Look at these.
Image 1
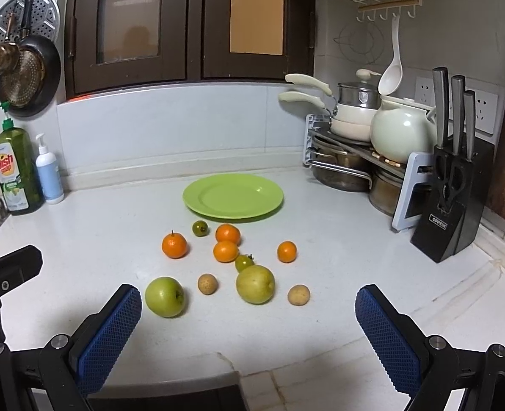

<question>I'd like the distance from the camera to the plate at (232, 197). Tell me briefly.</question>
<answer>59.9 centimeters or so.</answer>
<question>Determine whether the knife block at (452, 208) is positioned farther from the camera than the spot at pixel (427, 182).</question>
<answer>nope</answer>
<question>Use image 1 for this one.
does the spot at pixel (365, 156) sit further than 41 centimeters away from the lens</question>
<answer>yep</answer>
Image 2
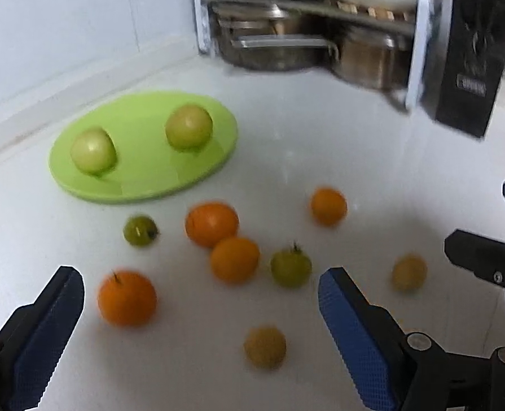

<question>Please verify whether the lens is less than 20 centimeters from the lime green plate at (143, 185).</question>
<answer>nope</answer>
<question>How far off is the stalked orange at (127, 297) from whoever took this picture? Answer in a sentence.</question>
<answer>The depth is 21.2 centimeters.</answer>
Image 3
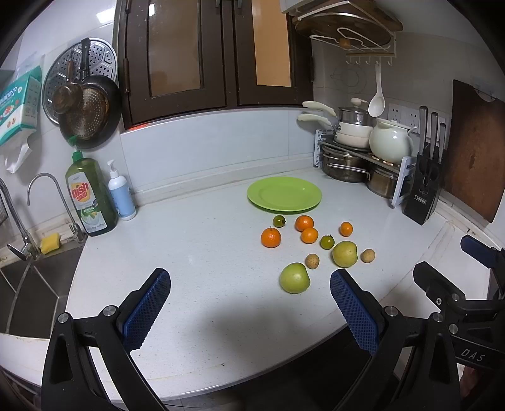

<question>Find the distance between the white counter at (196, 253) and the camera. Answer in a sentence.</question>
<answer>That's 39.4 centimeters.</answer>
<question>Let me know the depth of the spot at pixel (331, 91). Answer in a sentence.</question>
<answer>It's 65.5 centimeters away.</answer>
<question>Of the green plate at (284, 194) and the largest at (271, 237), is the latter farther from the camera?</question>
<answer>nope</answer>
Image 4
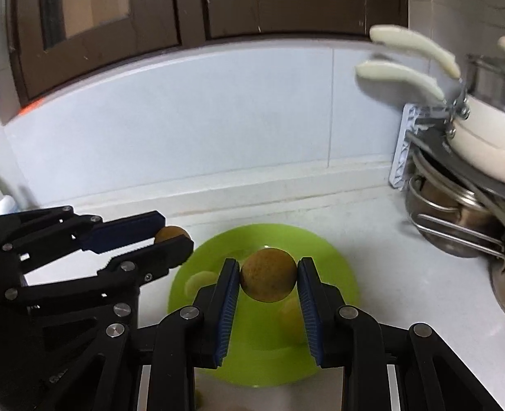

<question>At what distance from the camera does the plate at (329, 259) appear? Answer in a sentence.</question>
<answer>It's 30.6 centimeters away.</answer>
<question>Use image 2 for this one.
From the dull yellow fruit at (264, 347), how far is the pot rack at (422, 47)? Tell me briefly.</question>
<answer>Straight line: 38.8 centimeters.</answer>
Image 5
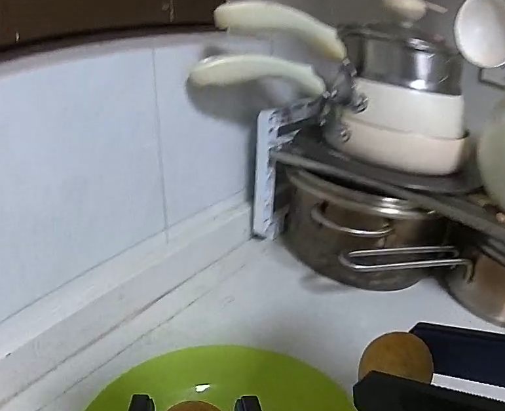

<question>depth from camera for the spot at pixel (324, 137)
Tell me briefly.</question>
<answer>46.1 centimeters, roughly.</answer>
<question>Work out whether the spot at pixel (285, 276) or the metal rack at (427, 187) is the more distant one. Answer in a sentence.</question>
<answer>The spot at pixel (285, 276) is further.</answer>
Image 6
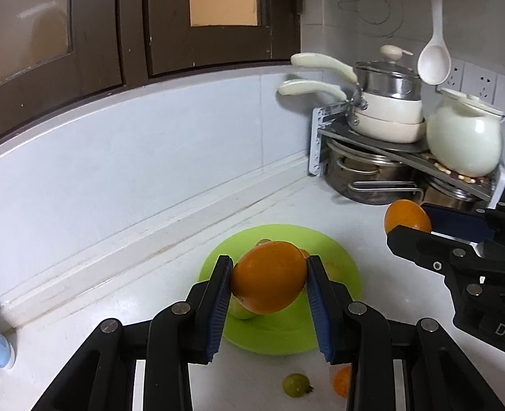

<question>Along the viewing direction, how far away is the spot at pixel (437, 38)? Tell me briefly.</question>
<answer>Close to 28.8 centimeters.</answer>
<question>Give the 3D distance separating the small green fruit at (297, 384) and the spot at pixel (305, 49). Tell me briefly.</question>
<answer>Approximately 62.8 centimeters.</answer>
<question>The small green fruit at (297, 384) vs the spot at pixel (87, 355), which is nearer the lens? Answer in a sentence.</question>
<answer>I'd say the spot at pixel (87, 355).</answer>
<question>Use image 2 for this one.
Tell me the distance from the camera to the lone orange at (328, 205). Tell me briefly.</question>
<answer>Maybe 28.8 centimeters.</answer>
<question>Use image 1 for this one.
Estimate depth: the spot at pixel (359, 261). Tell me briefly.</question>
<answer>40.9 centimeters.</answer>
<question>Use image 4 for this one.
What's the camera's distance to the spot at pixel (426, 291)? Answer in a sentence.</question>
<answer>I'd estimate 25.9 centimeters.</answer>
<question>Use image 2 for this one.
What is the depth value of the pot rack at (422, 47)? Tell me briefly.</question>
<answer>Approximately 36.9 centimeters.</answer>
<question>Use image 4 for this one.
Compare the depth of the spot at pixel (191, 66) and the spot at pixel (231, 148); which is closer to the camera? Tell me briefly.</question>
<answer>The spot at pixel (191, 66), it seems.</answer>
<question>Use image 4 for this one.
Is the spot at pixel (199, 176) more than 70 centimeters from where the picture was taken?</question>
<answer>nope</answer>
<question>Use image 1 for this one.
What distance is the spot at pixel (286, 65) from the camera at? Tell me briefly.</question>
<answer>Close to 73.5 centimeters.</answer>
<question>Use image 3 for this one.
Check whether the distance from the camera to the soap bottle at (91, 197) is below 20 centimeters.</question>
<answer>nope</answer>
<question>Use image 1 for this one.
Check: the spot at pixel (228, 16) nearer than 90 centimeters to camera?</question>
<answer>yep</answer>
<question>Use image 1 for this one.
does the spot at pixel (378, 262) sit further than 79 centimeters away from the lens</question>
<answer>nope</answer>
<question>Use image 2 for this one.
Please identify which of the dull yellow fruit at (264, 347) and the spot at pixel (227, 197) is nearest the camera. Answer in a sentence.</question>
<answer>The dull yellow fruit at (264, 347) is closer.</answer>
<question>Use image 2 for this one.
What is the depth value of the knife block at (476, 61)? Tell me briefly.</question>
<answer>35.6 centimeters or so.</answer>
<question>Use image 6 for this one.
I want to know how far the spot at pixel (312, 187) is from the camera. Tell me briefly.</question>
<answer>Around 54.4 centimeters.</answer>
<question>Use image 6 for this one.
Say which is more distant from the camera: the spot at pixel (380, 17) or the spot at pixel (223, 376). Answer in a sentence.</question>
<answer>The spot at pixel (380, 17) is farther.</answer>
